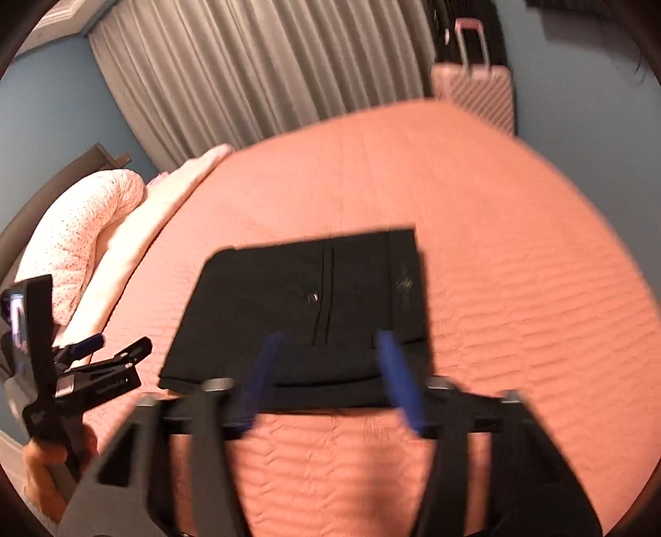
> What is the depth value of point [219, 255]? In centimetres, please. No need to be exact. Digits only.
45
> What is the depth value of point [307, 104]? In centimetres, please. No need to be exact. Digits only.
132
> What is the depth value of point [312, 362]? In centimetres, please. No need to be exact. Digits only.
25
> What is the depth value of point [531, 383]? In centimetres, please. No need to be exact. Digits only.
17
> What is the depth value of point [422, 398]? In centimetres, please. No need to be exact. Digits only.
7
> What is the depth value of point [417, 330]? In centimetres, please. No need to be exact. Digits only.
24
